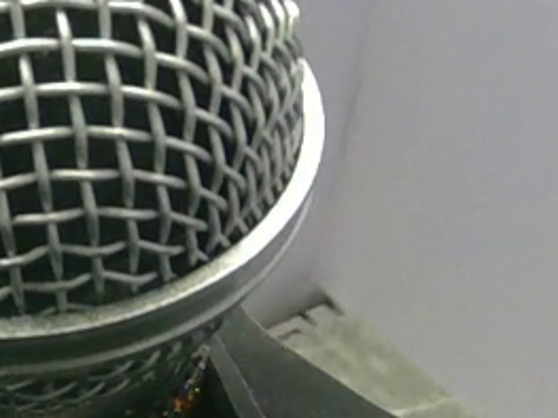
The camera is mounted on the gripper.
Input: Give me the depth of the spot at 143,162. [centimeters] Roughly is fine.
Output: Around 7 centimetres.
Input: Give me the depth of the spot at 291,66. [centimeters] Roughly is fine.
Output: Around 8 centimetres.
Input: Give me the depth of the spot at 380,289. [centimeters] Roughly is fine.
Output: Around 82 centimetres.
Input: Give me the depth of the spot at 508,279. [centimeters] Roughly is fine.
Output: Around 71 centimetres.
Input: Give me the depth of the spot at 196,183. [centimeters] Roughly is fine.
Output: Around 7 centimetres.
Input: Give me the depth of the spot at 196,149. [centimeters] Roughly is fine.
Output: Around 7 centimetres.
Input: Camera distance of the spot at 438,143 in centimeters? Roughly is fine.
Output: Around 72 centimetres.
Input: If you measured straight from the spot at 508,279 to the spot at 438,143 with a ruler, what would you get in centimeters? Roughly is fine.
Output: Around 11 centimetres.
